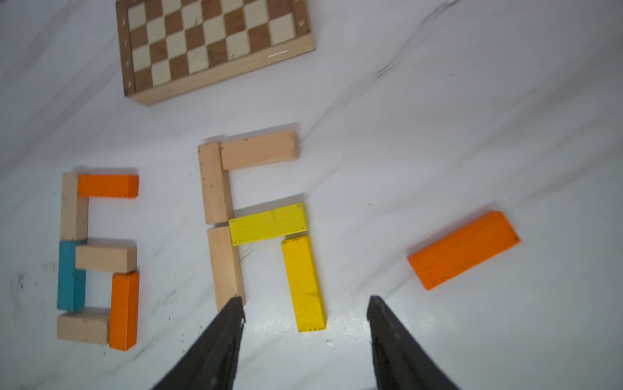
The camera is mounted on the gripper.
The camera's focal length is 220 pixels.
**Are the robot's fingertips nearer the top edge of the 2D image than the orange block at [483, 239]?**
No

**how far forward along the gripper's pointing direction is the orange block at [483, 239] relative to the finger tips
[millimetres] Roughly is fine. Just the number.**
94

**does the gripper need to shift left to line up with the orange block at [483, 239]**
No

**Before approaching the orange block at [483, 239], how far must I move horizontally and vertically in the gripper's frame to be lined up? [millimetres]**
160 to the right and 38 down

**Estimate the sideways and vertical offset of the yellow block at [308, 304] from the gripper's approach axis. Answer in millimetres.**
3 to the right and 118 down

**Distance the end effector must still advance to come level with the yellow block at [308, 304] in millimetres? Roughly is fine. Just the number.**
92

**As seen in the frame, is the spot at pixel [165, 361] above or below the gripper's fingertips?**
Below

